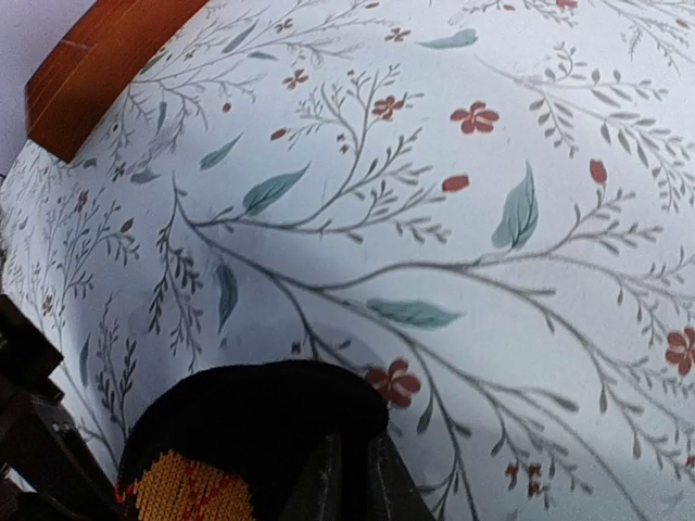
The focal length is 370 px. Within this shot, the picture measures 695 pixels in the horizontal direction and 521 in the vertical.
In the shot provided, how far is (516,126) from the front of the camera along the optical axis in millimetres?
117

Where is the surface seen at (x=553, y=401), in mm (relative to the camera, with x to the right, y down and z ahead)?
(55, 38, 84)

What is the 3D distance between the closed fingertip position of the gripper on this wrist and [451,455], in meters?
0.027

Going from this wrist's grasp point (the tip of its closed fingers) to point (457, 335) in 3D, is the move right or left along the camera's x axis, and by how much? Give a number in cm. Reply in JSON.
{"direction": "right", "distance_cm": 2.9}

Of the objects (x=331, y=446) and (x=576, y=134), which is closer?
(x=331, y=446)

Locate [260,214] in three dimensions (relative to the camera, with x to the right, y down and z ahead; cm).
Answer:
(-3.5, -1.7, 14.3)

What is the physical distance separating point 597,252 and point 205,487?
0.424 feet

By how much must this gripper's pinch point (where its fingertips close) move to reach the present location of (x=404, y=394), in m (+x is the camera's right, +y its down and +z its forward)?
(0.014, -0.013, 0.007)

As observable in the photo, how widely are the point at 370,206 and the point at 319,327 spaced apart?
1.73 inches

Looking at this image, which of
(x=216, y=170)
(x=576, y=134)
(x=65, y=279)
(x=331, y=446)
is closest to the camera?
(x=331, y=446)

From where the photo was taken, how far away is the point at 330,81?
15.9 cm

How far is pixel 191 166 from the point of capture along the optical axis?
174mm

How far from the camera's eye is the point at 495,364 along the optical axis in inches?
3.69

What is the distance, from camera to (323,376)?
10.2 centimetres

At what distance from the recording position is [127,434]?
130mm

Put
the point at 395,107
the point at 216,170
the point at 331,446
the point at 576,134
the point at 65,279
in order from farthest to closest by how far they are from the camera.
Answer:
1. the point at 65,279
2. the point at 216,170
3. the point at 395,107
4. the point at 576,134
5. the point at 331,446

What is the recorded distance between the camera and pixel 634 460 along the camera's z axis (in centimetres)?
6.9

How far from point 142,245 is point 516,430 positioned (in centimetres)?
17.7

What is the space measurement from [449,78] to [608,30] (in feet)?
0.274

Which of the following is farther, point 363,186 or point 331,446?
point 363,186

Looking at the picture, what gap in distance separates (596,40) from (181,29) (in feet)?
1.046

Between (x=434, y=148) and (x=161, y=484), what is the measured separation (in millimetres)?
136

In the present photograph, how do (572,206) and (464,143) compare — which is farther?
(464,143)

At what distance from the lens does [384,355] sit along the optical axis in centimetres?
10.6

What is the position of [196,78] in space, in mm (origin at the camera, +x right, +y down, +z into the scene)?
(-101, -118, 211)

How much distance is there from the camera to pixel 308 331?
0.386 ft

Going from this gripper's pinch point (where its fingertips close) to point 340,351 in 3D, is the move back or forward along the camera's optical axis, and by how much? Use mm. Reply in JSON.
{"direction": "forward", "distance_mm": 18}
